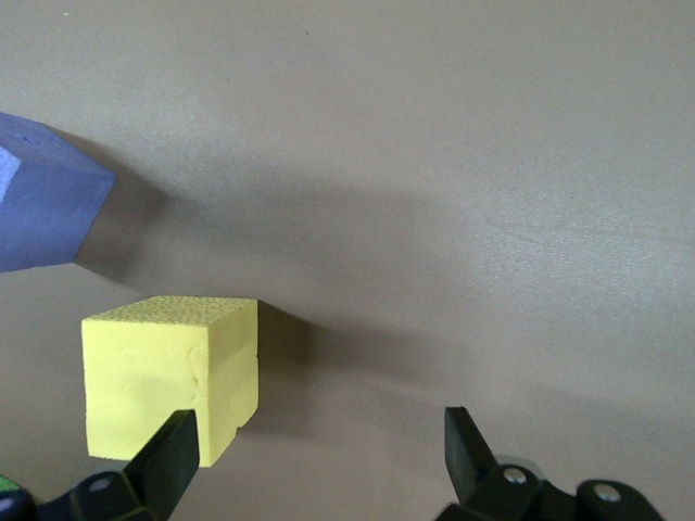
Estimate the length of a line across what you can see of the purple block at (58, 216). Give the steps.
Actual size ~ 7.0 cm
Opposite edges: (58, 136), (58, 264)
Size in pixels = 264 - 136 = 128 px
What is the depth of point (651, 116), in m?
0.194
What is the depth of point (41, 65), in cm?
23.4
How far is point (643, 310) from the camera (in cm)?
20.2
